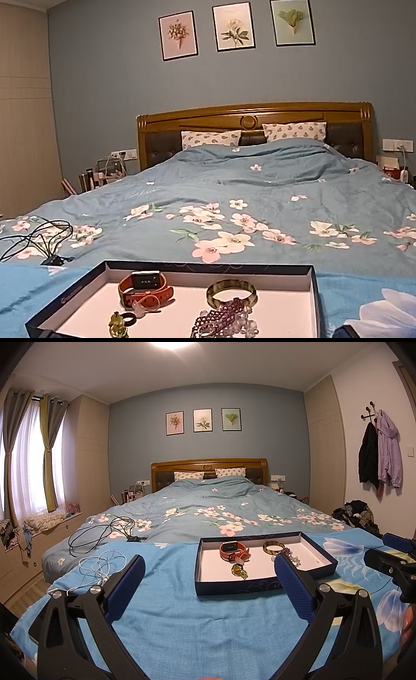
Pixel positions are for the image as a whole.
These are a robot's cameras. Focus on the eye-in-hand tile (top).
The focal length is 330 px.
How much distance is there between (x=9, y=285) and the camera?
43.8 cm

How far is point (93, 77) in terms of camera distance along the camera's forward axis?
2798 millimetres

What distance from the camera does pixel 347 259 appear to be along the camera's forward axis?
0.627m

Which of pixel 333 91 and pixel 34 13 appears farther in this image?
pixel 34 13

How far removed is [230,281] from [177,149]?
2.172 metres

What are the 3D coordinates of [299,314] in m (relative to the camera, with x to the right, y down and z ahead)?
(0.105, 0.158, 0.327)

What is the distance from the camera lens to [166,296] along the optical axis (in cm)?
37.8

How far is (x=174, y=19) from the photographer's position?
251.9 cm

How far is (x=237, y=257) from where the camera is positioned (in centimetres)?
64.6

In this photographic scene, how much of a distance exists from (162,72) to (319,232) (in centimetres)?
210.7

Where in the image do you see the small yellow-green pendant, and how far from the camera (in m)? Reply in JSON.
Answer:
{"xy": [118, 325], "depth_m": 0.321}

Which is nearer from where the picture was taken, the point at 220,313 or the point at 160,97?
the point at 220,313

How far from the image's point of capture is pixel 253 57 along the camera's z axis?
2401 millimetres

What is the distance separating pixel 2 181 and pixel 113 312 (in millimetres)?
2551

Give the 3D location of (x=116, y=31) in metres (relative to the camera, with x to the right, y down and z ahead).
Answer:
(-0.788, -1.274, 2.674)

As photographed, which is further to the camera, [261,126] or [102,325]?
[261,126]

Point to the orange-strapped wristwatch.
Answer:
(147,288)

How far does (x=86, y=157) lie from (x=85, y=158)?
0.022 m

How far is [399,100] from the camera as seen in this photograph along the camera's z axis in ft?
6.991

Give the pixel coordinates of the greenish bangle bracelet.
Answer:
(232, 291)
